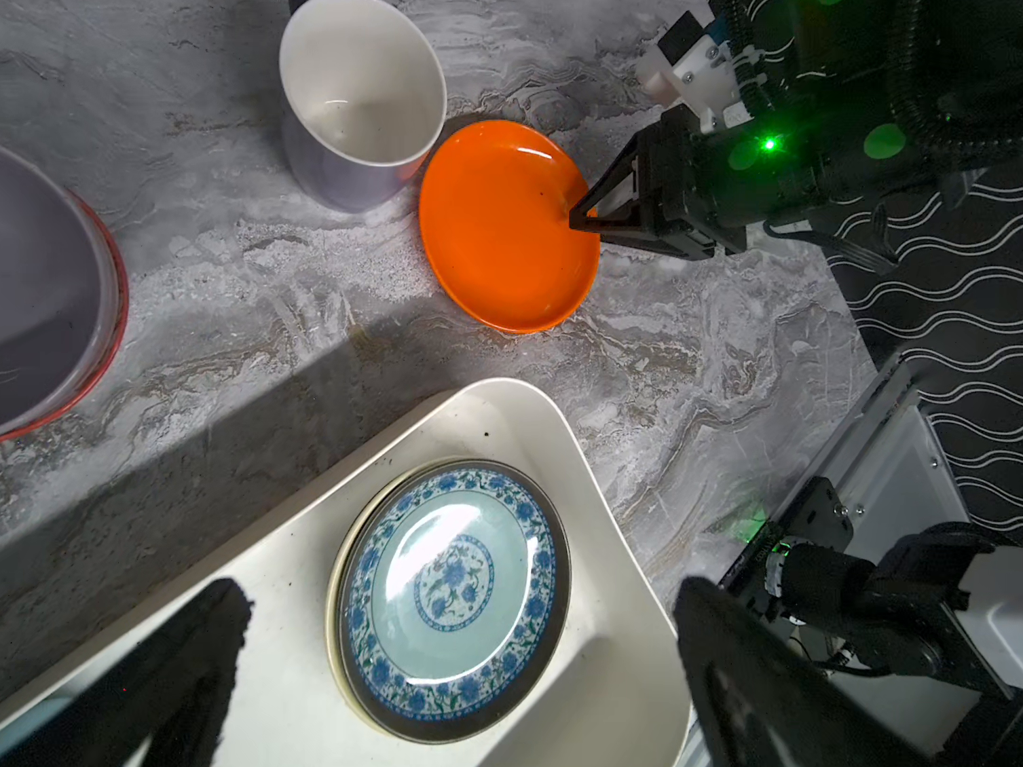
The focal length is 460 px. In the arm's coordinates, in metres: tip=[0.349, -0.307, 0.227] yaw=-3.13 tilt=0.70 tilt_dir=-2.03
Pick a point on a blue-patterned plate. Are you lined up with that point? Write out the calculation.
Blue-patterned plate: pixel (453, 588)
Spot straight below the gripper: (339, 479)
Error right in the picture ≈ 0.069 m
Error up in the picture ≈ -0.064 m
Picture right, in the arm's axes = (cos(yaw), sin(yaw)) = (cos(-3.13), sin(-3.13)) = (-1.000, -0.012)
Picture up, in the arm's axes = (-sin(yaw), cos(yaw)) = (0.012, -1.000)
Move = error right * picture right + error up * picture up = 0.069 * (-1.000, -0.012) + (-0.064) * (0.012, -1.000) = (-0.070, 0.063) m
Target = tip + move = (0.349, -0.307) + (-0.070, 0.063) = (0.279, -0.244) m
Distance to move = sqrt((-0.070)^2 + 0.063^2) = 0.094 m
Lined up (within 0.02 m)? 0.094 >= 0.02, so no
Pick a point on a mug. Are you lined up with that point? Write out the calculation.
Mug: pixel (362, 82)
Spot straight below the gripper: (339, 479)
Error right in the picture ≈ 0.004 m
Error up in the picture ≈ 0.232 m
Picture right, in the arm's axes = (cos(yaw), sin(yaw)) = (cos(-3.13), sin(-3.13)) = (-1.000, -0.012)
Picture up, in the arm's axes = (-sin(yaw), cos(yaw)) = (0.012, -1.000)
Move = error right * picture right + error up * picture up = 0.004 * (-1.000, -0.012) + 0.232 * (0.012, -1.000) = (-0.001, -0.232) m
Target = tip + move = (0.349, -0.307) + (-0.001, -0.232) = (0.348, -0.539) m
Distance to move = sqrt((-0.001)^2 + (-0.232)^2) = 0.232 m
Lined up (within 0.02 m)? 0.232 >= 0.02, so no
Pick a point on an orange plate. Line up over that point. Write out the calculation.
Orange plate: pixel (512, 263)
Spot straight below the gripper: (339, 479)
Error right in the picture ≈ 0.126 m
Error up in the picture ≈ 0.147 m
Picture right, in the arm's axes = (cos(yaw), sin(yaw)) = (cos(-3.13), sin(-3.13)) = (-1.000, -0.012)
Picture up, in the arm's axes = (-sin(yaw), cos(yaw)) = (0.012, -1.000)
Move = error right * picture right + error up * picture up = 0.126 * (-1.000, -0.012) + 0.147 * (0.012, -1.000) = (-0.124, -0.149) m
Target = tip + move = (0.349, -0.307) + (-0.124, -0.149) = (0.225, -0.456) m
Distance to move = sqrt((-0.124)^2 + (-0.149)^2) = 0.194 m
Lined up before the move (within 0.02 m)? 0.194 >= 0.02, so no
